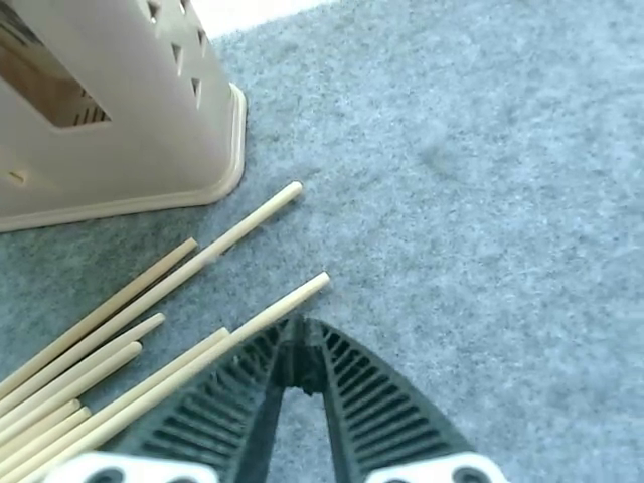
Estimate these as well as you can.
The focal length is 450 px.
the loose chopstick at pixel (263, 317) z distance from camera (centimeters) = 17.6
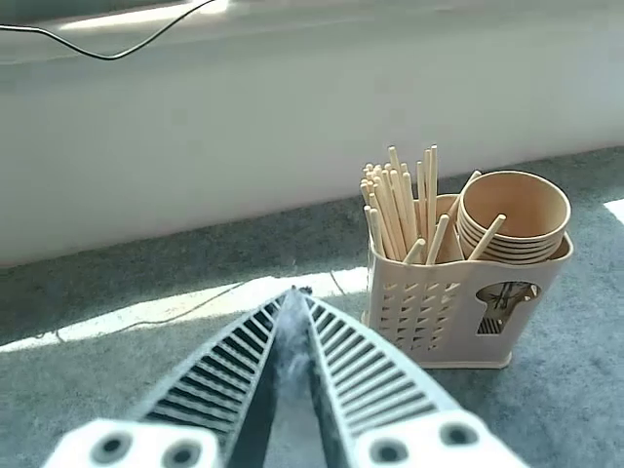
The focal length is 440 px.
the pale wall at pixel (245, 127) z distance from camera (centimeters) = 50.4
